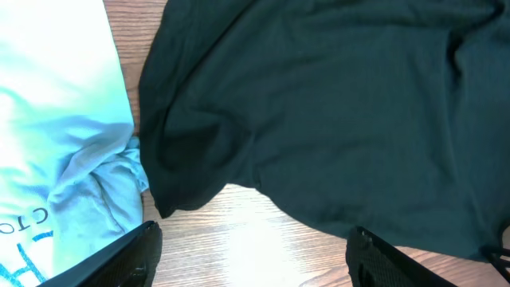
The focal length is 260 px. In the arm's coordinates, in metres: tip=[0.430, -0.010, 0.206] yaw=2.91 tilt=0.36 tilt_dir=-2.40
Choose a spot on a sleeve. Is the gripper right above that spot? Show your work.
Sleeve: pixel (186, 167)
Spot straight below the gripper: (216, 145)
Offset right in the picture ≈ -0.035 m
Offset up in the picture ≈ -0.024 m
Picture right, in the arm's axes = (cos(yaw), sin(yaw)) = (cos(2.91), sin(2.91)) = (-0.973, 0.230)
Picture up, in the arm's axes = (-sin(yaw), cos(yaw)) = (-0.230, -0.973)
Move = offset right × picture right + offset up × picture up = -0.035 × (-0.973, 0.230) + (-0.024) × (-0.230, -0.973) = (0.040, 0.015) m
Goal = tip + move = (0.430, -0.010) + (0.040, 0.015) = (0.470, 0.005) m
Distance to move = √(0.040² + 0.015²) = 0.043 m
Lined up (within 0.02 m)? 0.043 ≥ 0.02, so no
